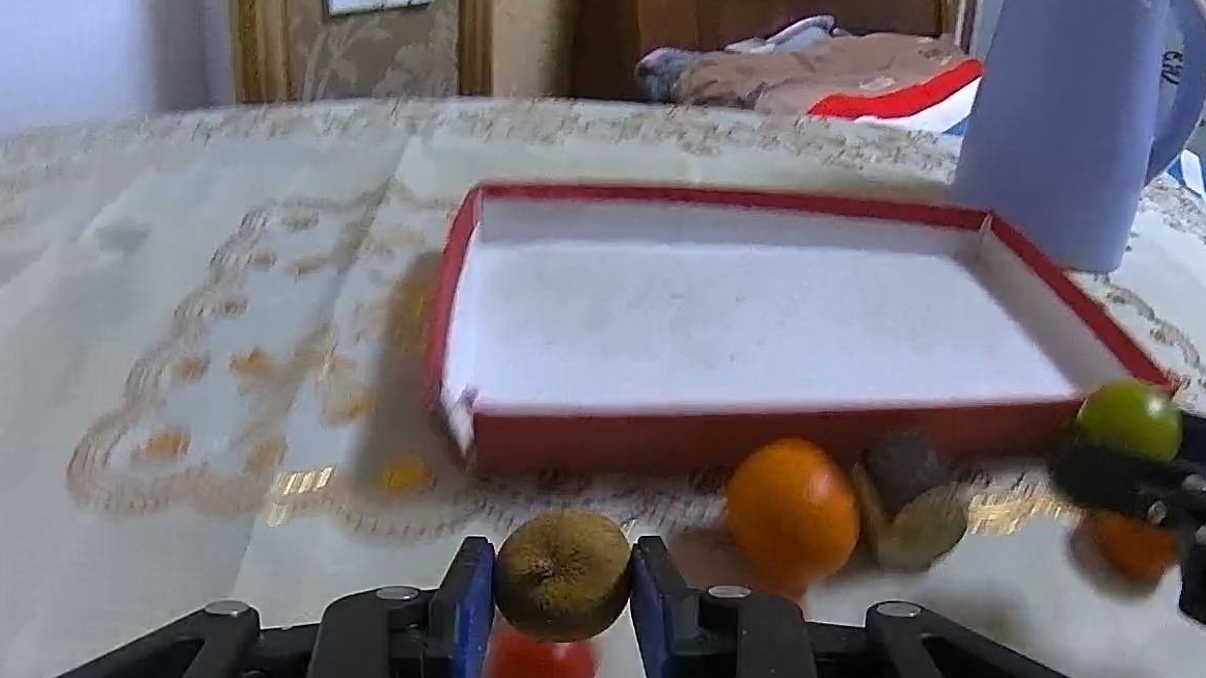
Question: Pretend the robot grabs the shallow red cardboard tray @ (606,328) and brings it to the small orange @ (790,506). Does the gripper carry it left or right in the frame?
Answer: right

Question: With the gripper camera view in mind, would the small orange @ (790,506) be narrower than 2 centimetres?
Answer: no

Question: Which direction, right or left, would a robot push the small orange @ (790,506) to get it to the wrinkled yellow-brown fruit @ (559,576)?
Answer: left

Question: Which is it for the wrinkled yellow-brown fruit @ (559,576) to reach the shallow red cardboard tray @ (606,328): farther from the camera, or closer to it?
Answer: farther

